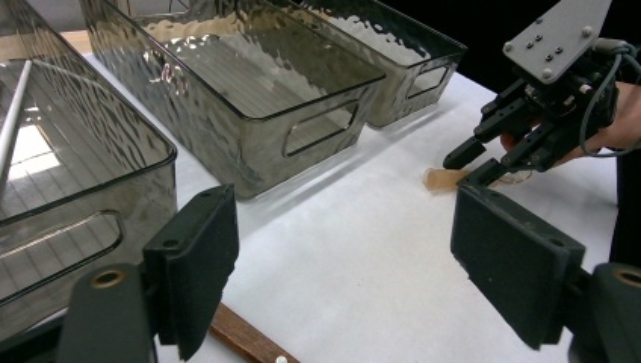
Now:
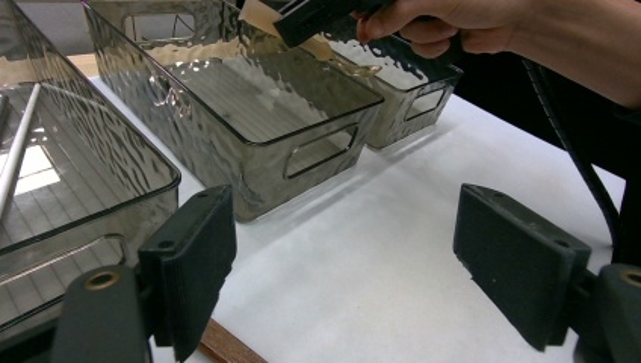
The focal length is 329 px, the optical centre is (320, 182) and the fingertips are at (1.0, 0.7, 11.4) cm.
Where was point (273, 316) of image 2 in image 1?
[273, 293]
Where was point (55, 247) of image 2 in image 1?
[49, 222]
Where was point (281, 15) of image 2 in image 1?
out of view
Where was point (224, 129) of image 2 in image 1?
[221, 105]
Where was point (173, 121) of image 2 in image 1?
[169, 98]
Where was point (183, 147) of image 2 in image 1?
[180, 125]
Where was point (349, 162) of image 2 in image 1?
[350, 141]
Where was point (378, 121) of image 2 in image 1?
[379, 99]
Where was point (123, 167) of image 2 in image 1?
[118, 144]
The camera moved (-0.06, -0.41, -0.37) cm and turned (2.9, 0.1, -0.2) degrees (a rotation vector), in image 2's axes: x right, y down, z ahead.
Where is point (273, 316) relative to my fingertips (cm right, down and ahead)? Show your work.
Match in image 1: (273, 293)
Lens distortion: small
Corrected for the turn = (273, 293) rotated by (-2.9, -0.1, 0.2) degrees = (271, 312)
Shift in y = 312 − 316 = -4 px, too small to triangulate
Estimated depth ≈ 20.4 cm
Right of the camera = (x − centre x) × depth ÷ focal length = (273 − 320) × 20.4 ÷ 329 = -2.9 cm
Down from the camera = (y − centre y) × depth ÷ focal length = (316 − 182) × 20.4 ÷ 329 = 8.3 cm
Offset = (right, down, depth) − fingertips = (-2.9, 8.3, 20.4) − (1.0, 0.7, 11.4) = (-3.9, 7.6, 9.0) cm
Between the fingers? no
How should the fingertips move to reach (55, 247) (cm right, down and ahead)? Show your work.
Match in image 1: (49, 222)
Lens distortion: small
Corrected for the turn = (49, 222) rotated by (-2.9, -0.1, 0.2) degrees = (46, 238)
Shift in x = 46 − 55 = -9 px, too small to triangulate
Estimated depth ≈ 13.4 cm
Right of the camera = (x − centre x) × depth ÷ focal length = (55 − 320) × 13.4 ÷ 329 = -10.8 cm
Down from the camera = (y − centre y) × depth ÷ focal length = (247 − 182) × 13.4 ÷ 329 = 2.6 cm
Offset = (right, down, depth) − fingertips = (-10.8, 2.6, 13.4) − (1.0, 0.7, 11.4) = (-11.8, 1.9, 2.0) cm
Between the fingers? no
